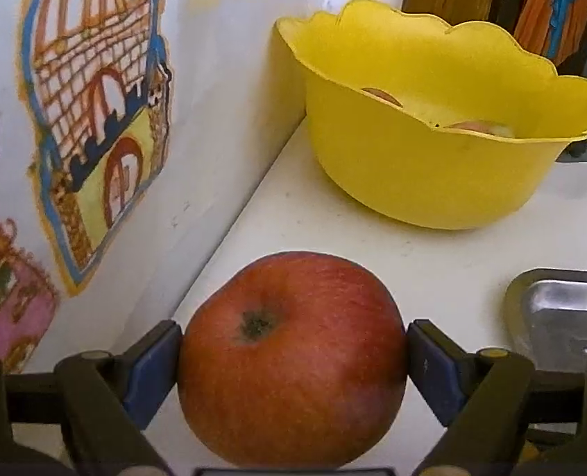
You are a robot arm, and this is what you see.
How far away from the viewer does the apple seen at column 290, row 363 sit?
Approximately 11.5 cm
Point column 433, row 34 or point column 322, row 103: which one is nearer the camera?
Point column 322, row 103
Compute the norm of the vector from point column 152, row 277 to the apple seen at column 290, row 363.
Approximately 12.2 cm
